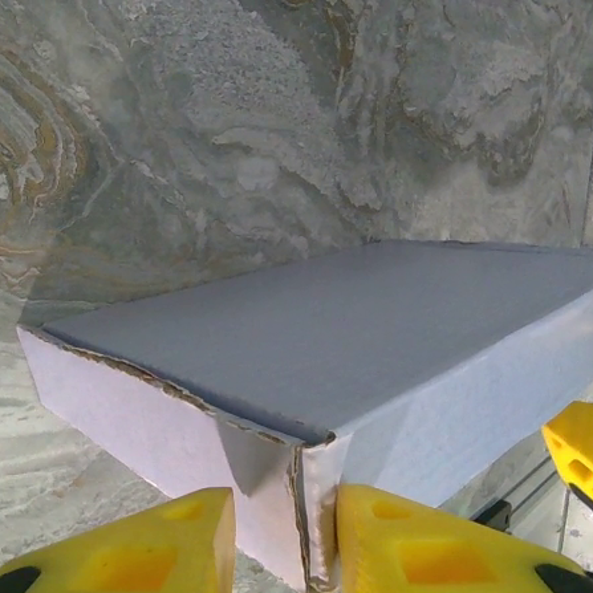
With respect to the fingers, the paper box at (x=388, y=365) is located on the right.
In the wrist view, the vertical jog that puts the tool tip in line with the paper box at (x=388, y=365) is 1.4 cm up.
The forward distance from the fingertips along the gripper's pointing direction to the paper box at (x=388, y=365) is 3.0 cm.
